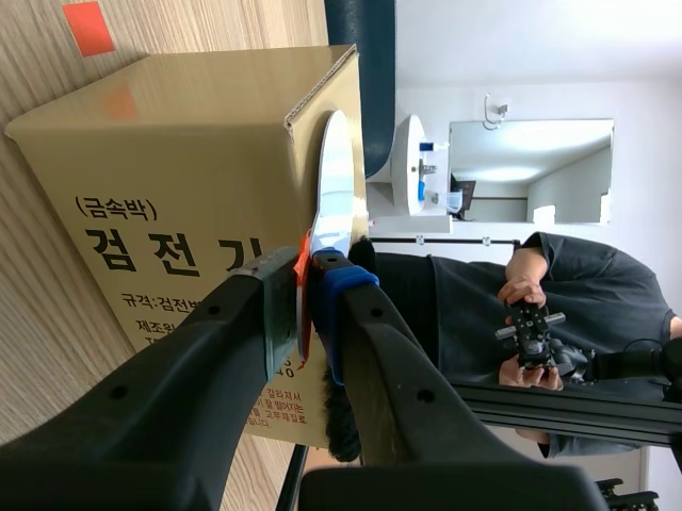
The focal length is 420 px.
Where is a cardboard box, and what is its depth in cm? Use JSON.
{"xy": [160, 137], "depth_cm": 12.2}
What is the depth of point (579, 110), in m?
2.56
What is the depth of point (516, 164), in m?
3.18
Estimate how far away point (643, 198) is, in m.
2.49
